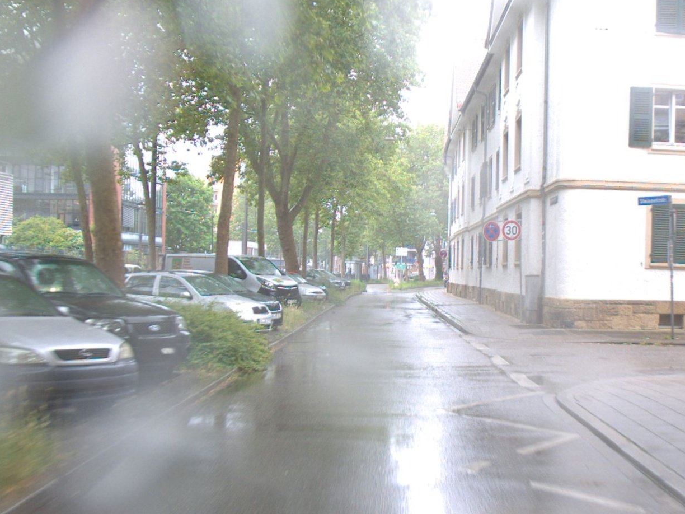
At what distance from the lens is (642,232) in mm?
23802

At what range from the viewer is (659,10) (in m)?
5.73

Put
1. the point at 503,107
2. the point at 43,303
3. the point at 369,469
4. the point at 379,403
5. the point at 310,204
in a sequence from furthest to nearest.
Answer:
the point at 310,204 > the point at 503,107 > the point at 379,403 > the point at 43,303 > the point at 369,469

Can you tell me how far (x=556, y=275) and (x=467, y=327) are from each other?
3898mm

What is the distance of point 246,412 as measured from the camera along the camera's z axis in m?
9.87

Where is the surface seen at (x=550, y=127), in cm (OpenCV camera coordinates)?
(602, -355, 2579)

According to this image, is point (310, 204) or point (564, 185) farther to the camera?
point (310, 204)

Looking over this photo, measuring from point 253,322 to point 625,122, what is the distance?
40.2ft

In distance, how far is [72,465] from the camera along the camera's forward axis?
8.31 meters

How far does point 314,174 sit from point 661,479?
127 ft

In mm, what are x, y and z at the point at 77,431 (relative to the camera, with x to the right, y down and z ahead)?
(-2359, 1492, 8256)

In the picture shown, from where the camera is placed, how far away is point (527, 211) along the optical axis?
27427 mm

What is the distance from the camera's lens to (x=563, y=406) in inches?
409

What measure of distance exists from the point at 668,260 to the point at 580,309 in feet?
9.22

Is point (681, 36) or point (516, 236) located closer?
point (681, 36)

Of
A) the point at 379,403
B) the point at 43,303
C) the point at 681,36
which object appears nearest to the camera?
the point at 681,36

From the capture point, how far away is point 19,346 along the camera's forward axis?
8.22 metres

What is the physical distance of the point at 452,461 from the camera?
7279mm

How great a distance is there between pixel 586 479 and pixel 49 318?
18168mm

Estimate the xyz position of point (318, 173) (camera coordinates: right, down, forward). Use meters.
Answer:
(-1.16, -3.89, 44.51)

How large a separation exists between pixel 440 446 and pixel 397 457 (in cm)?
62

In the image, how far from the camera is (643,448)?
7704 mm

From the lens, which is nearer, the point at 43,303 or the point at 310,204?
the point at 43,303
